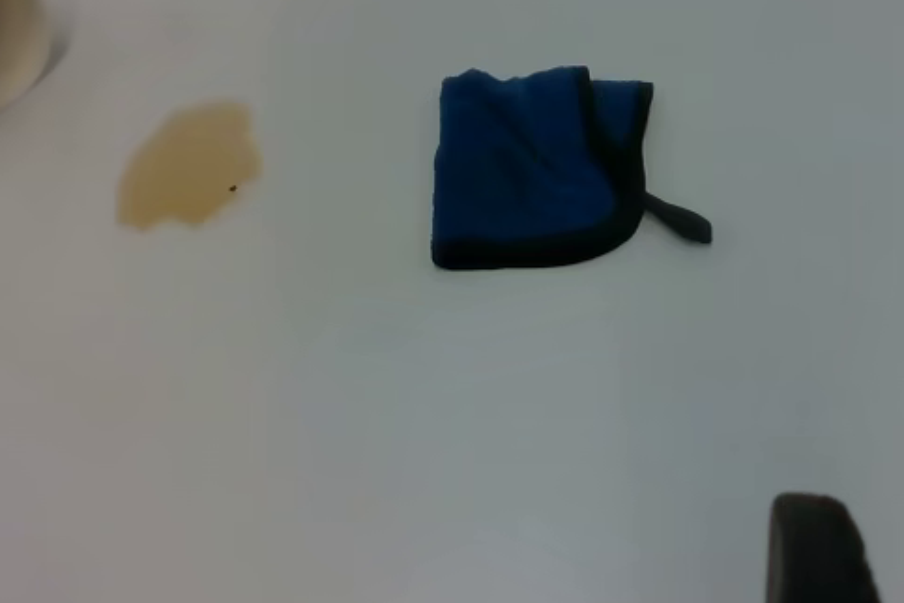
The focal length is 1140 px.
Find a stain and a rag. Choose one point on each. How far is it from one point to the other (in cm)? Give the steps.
Stain: pixel (188, 165), depth ≈ 59.9 cm
Rag: pixel (538, 169), depth ≈ 57.8 cm
Offset across the image ≈ 18.4 cm
Depth offset = 59.9 - 57.8 = 2.1 cm
Straight-line distance = √(offset across the image² + depth offset²) = √(18.4² + 2.1²) = 18.5 cm
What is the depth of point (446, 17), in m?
0.65
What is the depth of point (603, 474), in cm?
48.8
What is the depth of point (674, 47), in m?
0.63
